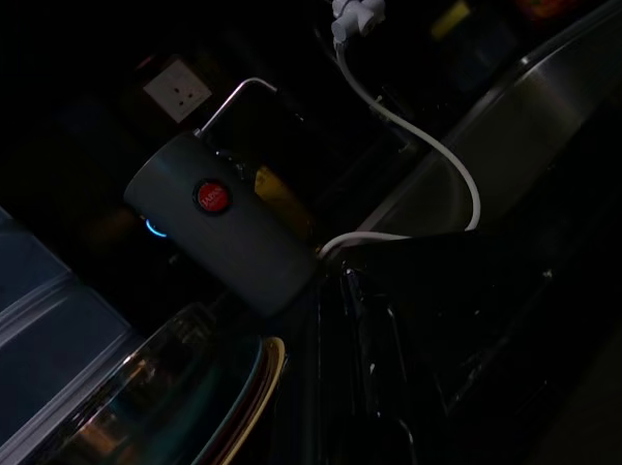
**Looking at this photo, is the spot at pixel (x=415, y=131) or the spot at pixel (x=266, y=258) farther from where the picture was taken?
(1) the spot at pixel (x=415, y=131)
(2) the spot at pixel (x=266, y=258)**
1

**Check which of the spot at pixel (x=259, y=258) and the spot at pixel (x=530, y=99) is farther from the camera.
(1) the spot at pixel (x=530, y=99)
(2) the spot at pixel (x=259, y=258)**
1

**From the camera, how far is the spot at pixel (x=234, y=242)?
(1) 264mm
(2) 517mm**
2

**What's the straight distance from the spot at pixel (x=234, y=242) over to the spot at pixel (x=22, y=431)?
(1) 146mm
(2) 297mm**
2

